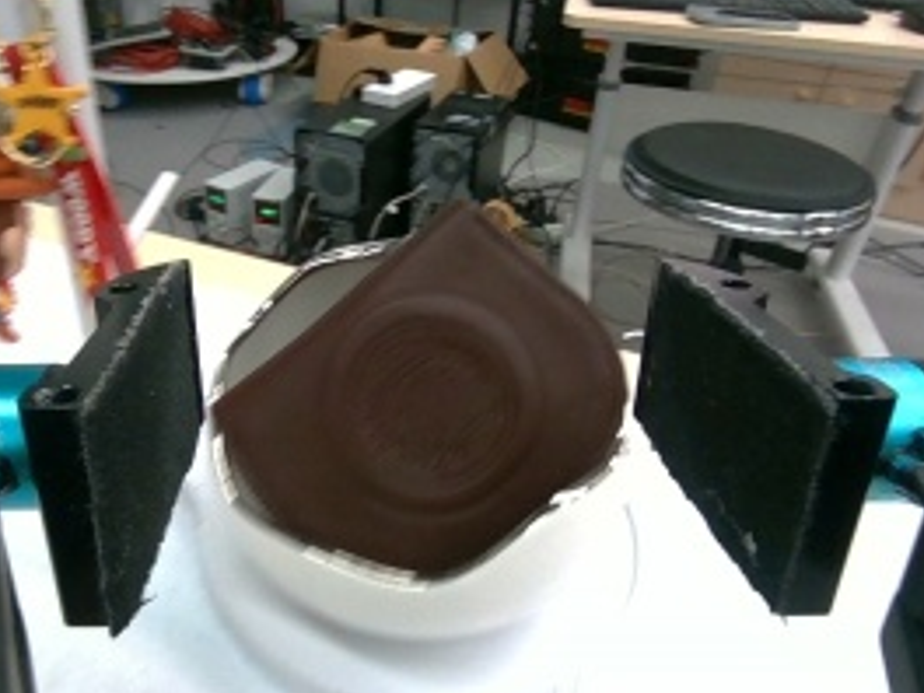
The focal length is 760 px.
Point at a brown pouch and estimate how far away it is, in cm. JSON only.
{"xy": [428, 414], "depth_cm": 21.2}
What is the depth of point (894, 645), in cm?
7.6
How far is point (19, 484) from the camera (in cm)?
8.0
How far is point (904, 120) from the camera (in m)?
1.48
